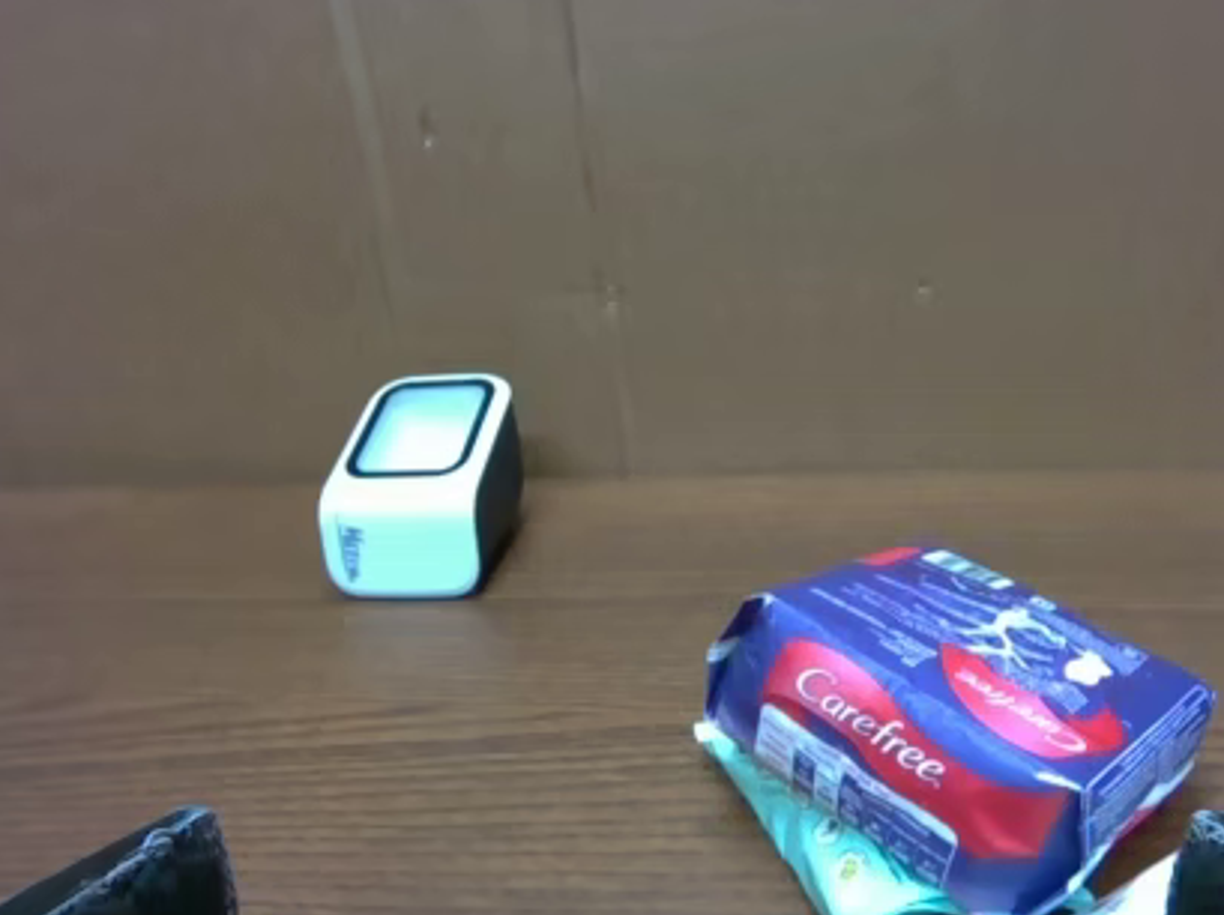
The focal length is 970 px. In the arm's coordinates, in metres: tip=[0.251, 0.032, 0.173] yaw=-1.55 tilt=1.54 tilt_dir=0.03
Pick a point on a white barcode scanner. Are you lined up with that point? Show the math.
White barcode scanner: pixel (420, 497)
Where the gripper would land if lowered vertically: below the image
Gap right in the image ≈ -0.161 m
Gap up in the image ≈ 0.389 m
Image right, in the arm's axes = (cos(yaw), sin(yaw)) = (cos(-1.55), sin(-1.55)) = (0.021, -1.000)
Image up, in the arm's axes = (-sin(yaw), cos(yaw)) = (1.000, 0.021)
Move = gap right × image right + gap up × image up = -0.161 × (0.021, -1.000) + 0.389 × (1.000, 0.021) = (0.386, 0.169) m
New position = tip + move = (0.251, 0.032) + (0.386, 0.169) = (0.637, 0.201) m
Distance to move = √(0.386² + 0.169²) = 0.421 m
Lined up (within 0.02 m)? 0.421 ≥ 0.02, so no
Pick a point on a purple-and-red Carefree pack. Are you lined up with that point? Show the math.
Purple-and-red Carefree pack: pixel (980, 725)
Where the gripper would land if lowered vertically: below the image
Gap right in the image ≈ 0.069 m
Gap up in the image ≈ 0.148 m
Image right, in the arm's axes = (cos(yaw), sin(yaw)) = (cos(-1.55), sin(-1.55)) = (0.021, -1.000)
Image up, in the arm's axes = (-sin(yaw), cos(yaw)) = (1.000, 0.021)
Move = gap right × image right + gap up × image up = 0.069 × (0.021, -1.000) + 0.148 × (1.000, 0.021) = (0.149, -0.066) m
New position = tip + move = (0.251, 0.032) + (0.149, -0.066) = (0.400, -0.034) m
Distance to move = √(0.149² + (-0.066)²) = 0.163 m
Lined up (within 0.02 m)? 0.163 ≥ 0.02, so no
